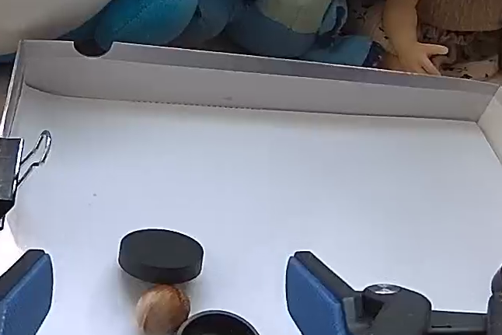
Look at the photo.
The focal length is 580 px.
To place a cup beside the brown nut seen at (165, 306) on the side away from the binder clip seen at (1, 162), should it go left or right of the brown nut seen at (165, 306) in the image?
Right.

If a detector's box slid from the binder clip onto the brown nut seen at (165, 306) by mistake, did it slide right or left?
Right.

